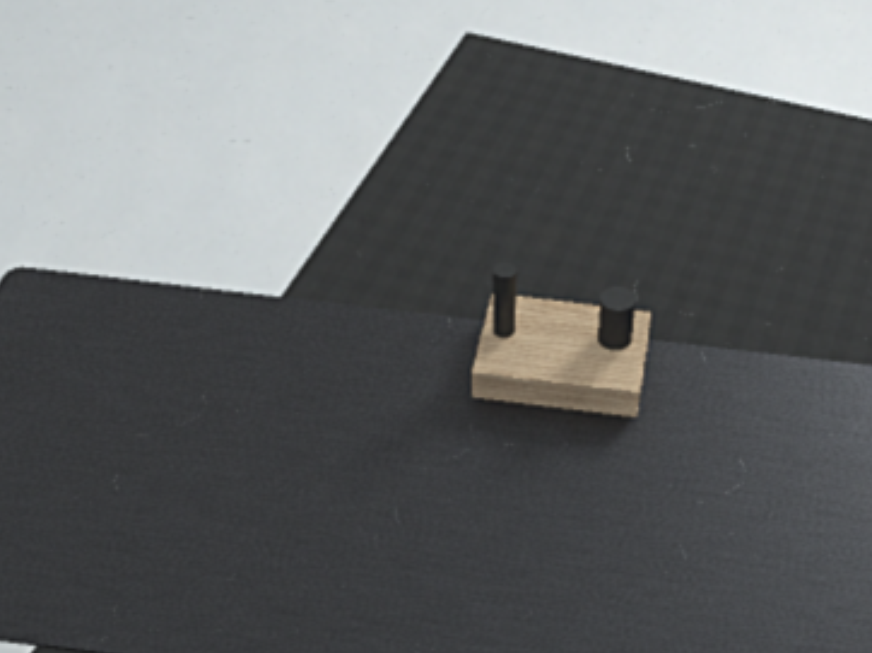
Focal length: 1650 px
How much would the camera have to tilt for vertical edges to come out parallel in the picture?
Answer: ~43°.
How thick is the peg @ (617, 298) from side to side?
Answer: ~2.2 cm.
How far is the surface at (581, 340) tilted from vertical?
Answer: ~90°.
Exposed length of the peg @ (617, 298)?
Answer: ~3.3 cm.
